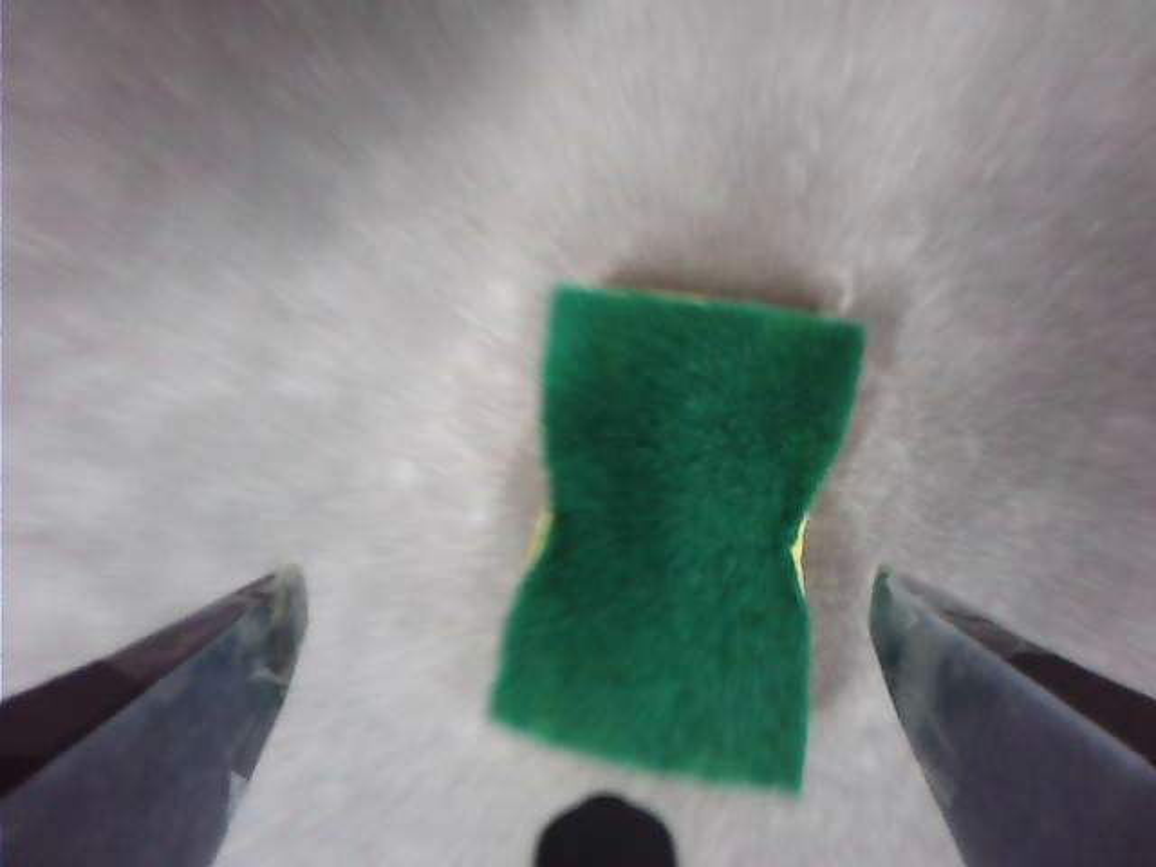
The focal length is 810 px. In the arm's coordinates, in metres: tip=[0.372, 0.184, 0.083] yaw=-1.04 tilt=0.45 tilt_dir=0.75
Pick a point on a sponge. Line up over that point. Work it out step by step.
Sponge: at (678, 524)
Spot straight below the gripper: (609, 566)
Error right in the picture ~ 0.014 m
Error up in the picture ~ 0.009 m
Picture right, in the arm's axes = (cos(yaw), sin(yaw)) = (cos(-1.04), sin(-1.04)) = (0.506, -0.862)
Picture up, in the arm's axes = (-sin(yaw), cos(yaw)) = (0.862, 0.506)
Move = error right * picture right + error up * picture up = 0.014 * (0.506, -0.862) + 0.009 * (0.862, 0.506) = (0.015, -0.008) m
New position = tip + move = (0.372, 0.184) + (0.015, -0.008) = (0.387, 0.176) m
Length of the move = sqrt(0.015**2 + (-0.008)**2) = 0.017 m
Already lined up (within 0.02 m)? 0.017 < 0.02, so yes
